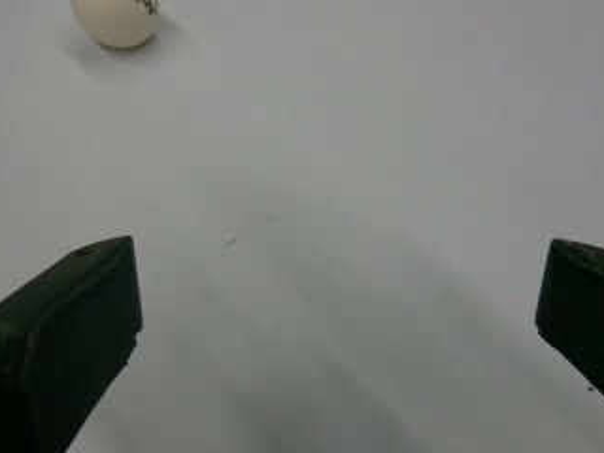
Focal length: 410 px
- range to pixel (195, 172): 0.174 m
- range to pixel (569, 278): 0.080 m
- range to pixel (535, 225): 0.179 m
